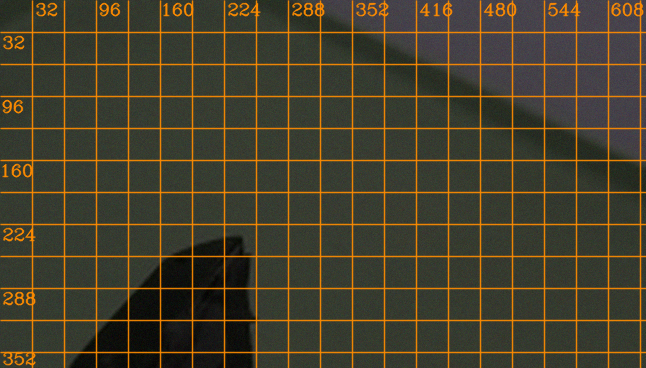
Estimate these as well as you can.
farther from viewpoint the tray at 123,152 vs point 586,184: tray at 123,152
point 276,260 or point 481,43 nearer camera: point 276,260
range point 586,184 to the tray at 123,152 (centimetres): 18.4
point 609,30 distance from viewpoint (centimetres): 29.0
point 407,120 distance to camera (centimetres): 27.4
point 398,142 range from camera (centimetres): 26.7
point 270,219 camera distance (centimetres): 25.4
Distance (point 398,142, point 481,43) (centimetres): 6.9
